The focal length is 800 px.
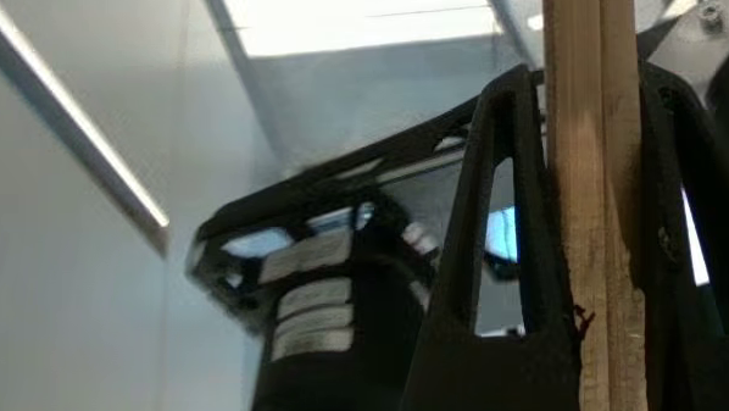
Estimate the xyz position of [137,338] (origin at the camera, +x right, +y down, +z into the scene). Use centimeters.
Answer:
(-17.9, 10.5, 69.9)

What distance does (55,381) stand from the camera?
554mm

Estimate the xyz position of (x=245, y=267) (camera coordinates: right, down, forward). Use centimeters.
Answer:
(-6.1, 3.2, 44.7)

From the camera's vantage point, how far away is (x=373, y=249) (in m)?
0.409

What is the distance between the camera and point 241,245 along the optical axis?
43.9 cm

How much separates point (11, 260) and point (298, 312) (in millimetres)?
204

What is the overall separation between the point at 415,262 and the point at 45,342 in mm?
263

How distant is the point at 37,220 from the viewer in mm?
558

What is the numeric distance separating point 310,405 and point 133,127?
448mm

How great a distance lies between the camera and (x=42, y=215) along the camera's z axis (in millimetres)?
566

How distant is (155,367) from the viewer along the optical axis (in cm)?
73.5

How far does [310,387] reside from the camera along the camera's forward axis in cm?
38.6

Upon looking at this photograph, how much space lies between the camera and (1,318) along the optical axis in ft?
1.641

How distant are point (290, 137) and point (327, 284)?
1.102 metres

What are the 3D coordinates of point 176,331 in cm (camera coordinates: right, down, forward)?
(-17.0, 11.4, 79.6)

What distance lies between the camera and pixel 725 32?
333mm

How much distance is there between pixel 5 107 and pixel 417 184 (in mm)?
288

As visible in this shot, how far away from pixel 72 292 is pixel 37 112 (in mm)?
124
